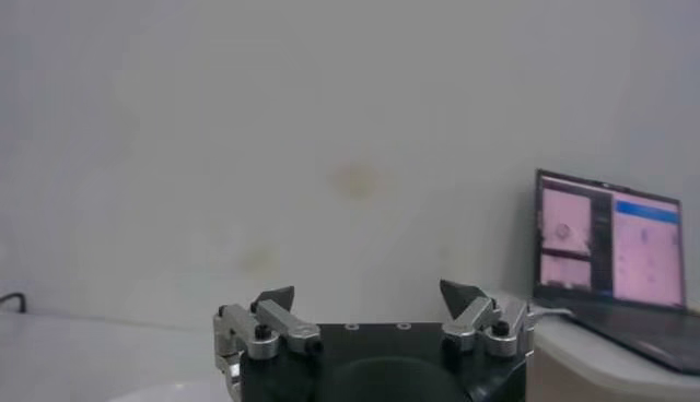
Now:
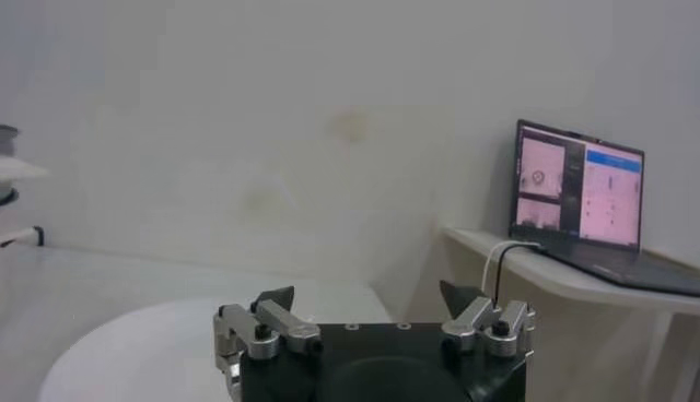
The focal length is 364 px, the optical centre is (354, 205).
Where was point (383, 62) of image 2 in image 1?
[390, 113]
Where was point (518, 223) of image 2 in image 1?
[544, 283]
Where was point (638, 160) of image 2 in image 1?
[673, 209]
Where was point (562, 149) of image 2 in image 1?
[588, 199]
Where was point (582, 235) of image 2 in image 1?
[617, 295]
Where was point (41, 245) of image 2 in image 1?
[22, 312]
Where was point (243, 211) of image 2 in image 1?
[240, 271]
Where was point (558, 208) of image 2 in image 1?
[587, 265]
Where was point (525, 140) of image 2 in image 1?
[546, 191]
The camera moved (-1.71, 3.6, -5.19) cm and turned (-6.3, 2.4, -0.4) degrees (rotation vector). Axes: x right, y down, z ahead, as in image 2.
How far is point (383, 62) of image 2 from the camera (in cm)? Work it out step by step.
Same point in image 1: (390, 113)
Lens distortion: small
Without the rotation = (390, 113) rotated by (6.3, -2.4, 0.4) degrees = (376, 70)
Parallax in y = 70 - 62 = 8 px, too small to triangulate
Depth ≈ 73.4 cm
